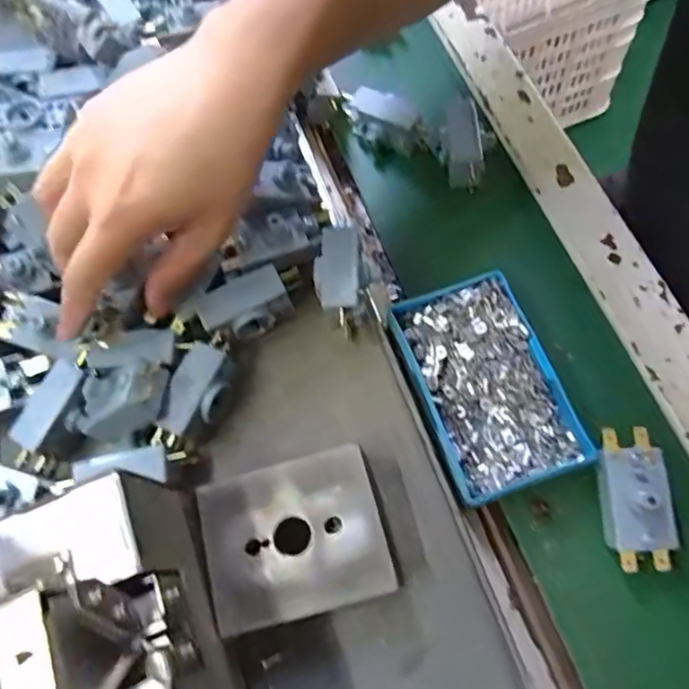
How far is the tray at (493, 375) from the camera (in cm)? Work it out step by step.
Opposite edges: (449, 285), (533, 484)
Physical size ≈ 11.8 cm
Size in pixels = √((533 - 449)² + (484 - 285)²) = 216 px
Focal length ≈ 590 px
Distance from the camera = focal length × physical size / size in pixels = 590 × 11.8 / 216 = 32.2 cm
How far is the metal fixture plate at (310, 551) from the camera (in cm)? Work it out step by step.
Opposite edges: (207, 568), (382, 519)
Physical size ≈ 8.4 cm
Size in pixels = √((382 - 207)² + (568 - 519)²) = 182 px
Distance from the camera = focal length × physical size / size in pixels = 590 × 8.4 / 182 = 27.2 cm
